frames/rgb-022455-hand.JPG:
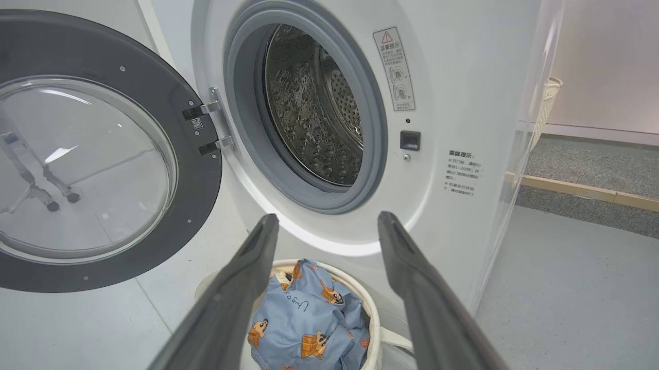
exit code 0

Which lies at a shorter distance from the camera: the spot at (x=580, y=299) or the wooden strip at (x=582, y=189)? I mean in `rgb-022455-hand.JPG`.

spot at (x=580, y=299)

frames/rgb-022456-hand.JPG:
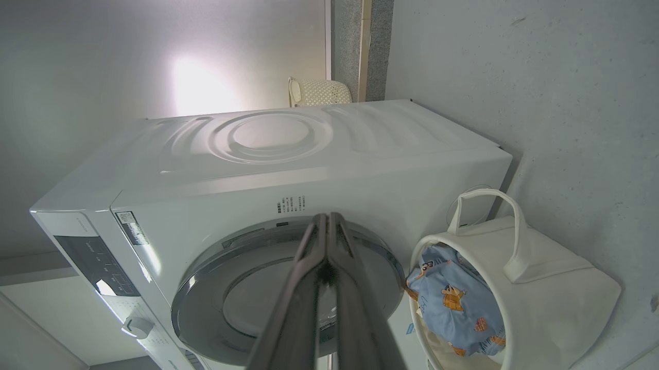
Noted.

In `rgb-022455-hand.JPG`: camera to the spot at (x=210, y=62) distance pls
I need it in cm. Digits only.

47.1

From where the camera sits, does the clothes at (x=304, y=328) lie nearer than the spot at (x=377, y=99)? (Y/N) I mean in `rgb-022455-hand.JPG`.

N

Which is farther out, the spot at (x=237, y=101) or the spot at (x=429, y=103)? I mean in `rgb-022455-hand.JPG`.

spot at (x=237, y=101)

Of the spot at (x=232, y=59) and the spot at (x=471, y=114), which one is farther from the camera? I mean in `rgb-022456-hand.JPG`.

spot at (x=232, y=59)

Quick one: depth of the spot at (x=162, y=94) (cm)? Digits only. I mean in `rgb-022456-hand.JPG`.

113.3

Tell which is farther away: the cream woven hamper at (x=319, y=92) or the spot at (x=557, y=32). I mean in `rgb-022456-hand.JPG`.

cream woven hamper at (x=319, y=92)

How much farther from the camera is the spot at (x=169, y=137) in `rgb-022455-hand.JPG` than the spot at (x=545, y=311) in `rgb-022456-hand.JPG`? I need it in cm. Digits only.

14.2

